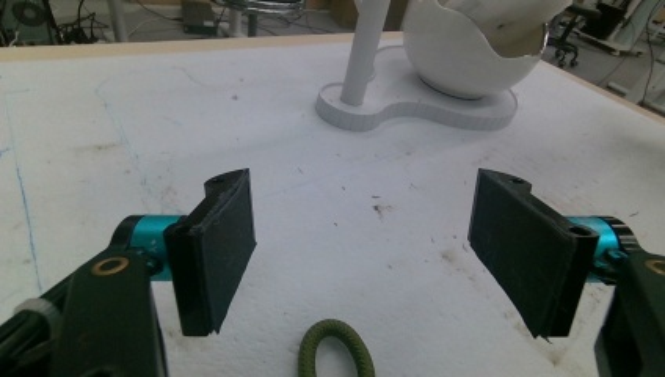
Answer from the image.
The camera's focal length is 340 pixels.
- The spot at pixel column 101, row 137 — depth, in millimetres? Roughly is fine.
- I'd estimate 220 millimeters.
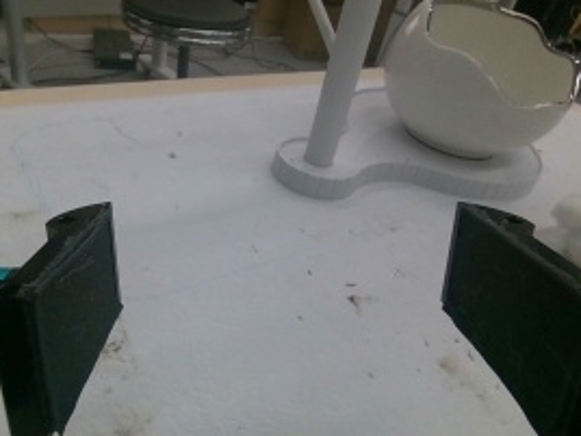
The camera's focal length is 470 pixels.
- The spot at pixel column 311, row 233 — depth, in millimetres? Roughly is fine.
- I'd estimate 279 millimeters.
